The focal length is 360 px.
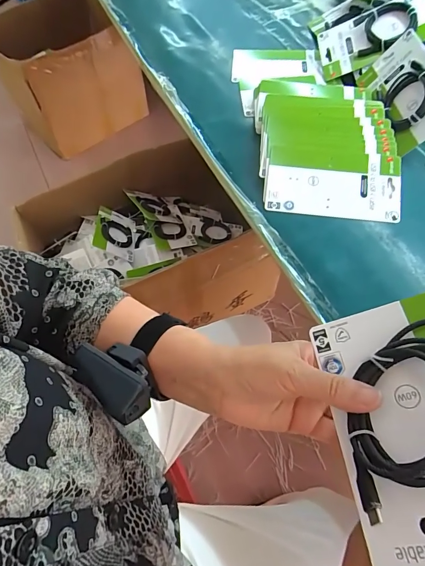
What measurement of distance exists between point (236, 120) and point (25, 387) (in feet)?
1.72

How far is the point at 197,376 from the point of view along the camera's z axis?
0.899 ft

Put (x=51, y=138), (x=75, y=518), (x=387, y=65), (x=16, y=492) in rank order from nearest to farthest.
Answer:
(x=16, y=492), (x=75, y=518), (x=387, y=65), (x=51, y=138)

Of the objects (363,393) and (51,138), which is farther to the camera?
(51,138)

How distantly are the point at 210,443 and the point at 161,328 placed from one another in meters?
0.84

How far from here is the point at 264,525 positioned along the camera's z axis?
0.50 meters

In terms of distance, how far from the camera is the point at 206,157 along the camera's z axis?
0.55 m

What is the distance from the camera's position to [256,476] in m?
0.98

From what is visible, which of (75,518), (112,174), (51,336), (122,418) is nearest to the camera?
(75,518)

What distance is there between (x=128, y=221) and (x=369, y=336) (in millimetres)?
804

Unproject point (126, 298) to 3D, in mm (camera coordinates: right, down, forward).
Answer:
(-80, 15, 338)

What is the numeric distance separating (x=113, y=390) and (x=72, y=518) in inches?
3.16

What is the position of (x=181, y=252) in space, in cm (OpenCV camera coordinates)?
(-7.6, -7.6, 89.7)

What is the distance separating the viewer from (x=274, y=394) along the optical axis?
0.25m

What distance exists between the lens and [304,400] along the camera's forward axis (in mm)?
277

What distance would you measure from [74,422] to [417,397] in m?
0.23

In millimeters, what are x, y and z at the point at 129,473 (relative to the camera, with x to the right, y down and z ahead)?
(-71, 161, 306)

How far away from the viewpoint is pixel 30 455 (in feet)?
0.68

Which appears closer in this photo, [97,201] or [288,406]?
[288,406]

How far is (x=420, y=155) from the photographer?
0.54 m

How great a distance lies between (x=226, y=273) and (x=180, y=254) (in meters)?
0.13

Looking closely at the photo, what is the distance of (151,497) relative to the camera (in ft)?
1.02

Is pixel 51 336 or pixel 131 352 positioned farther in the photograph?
pixel 51 336
